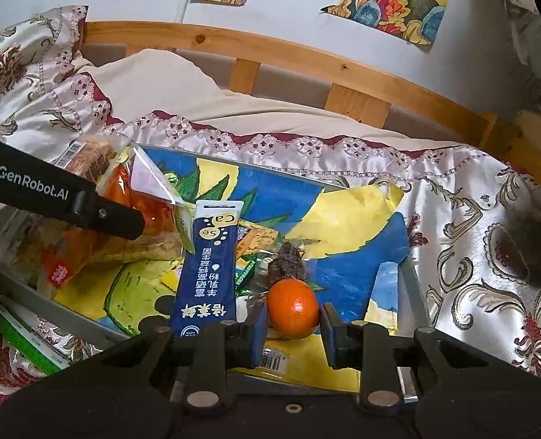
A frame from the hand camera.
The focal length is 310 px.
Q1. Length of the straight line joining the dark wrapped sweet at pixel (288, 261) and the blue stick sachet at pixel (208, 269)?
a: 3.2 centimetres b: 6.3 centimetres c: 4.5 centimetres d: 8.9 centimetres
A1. b

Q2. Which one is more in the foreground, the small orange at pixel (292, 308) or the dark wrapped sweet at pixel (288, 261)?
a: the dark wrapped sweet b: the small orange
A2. b

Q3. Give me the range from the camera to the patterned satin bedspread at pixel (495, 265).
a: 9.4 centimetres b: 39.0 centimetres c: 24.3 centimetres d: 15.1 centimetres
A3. c

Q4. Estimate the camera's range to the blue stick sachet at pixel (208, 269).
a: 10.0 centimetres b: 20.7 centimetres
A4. b

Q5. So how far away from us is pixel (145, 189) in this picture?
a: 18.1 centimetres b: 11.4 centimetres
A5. a

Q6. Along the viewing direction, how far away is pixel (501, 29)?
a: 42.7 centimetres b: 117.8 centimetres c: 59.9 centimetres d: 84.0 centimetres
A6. a

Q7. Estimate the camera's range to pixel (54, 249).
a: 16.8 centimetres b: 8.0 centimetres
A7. a

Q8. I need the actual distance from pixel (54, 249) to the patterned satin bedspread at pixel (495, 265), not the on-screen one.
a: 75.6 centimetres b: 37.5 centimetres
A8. b

